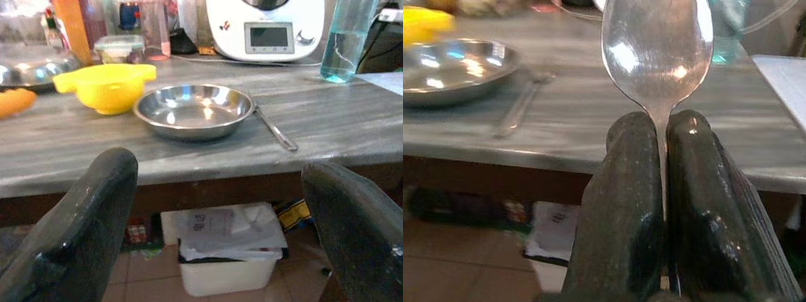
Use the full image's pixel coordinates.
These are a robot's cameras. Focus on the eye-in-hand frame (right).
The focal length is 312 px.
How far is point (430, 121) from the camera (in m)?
0.283
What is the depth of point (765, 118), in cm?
31.7
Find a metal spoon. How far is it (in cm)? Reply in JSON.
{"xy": [658, 25], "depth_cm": 11.1}
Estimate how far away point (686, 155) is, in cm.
6.9
